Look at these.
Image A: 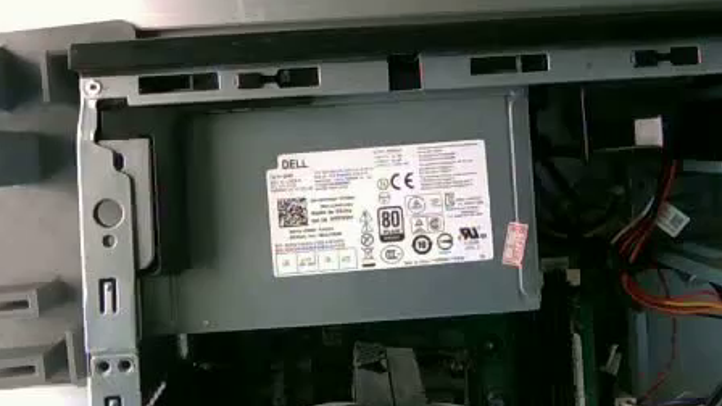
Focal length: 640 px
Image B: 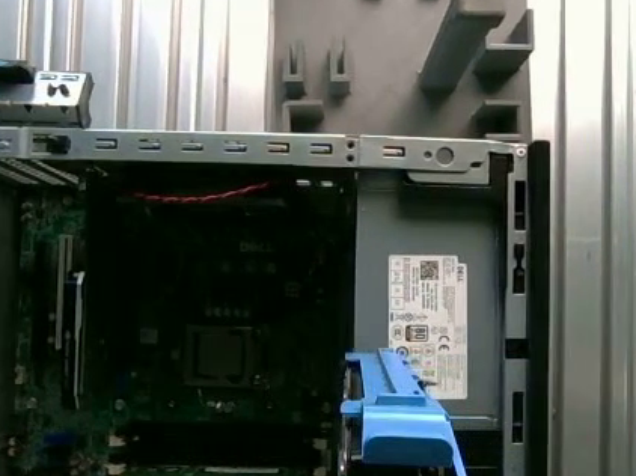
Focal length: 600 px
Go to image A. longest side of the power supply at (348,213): 0.121 m.
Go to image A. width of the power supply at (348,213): 0.076 m.
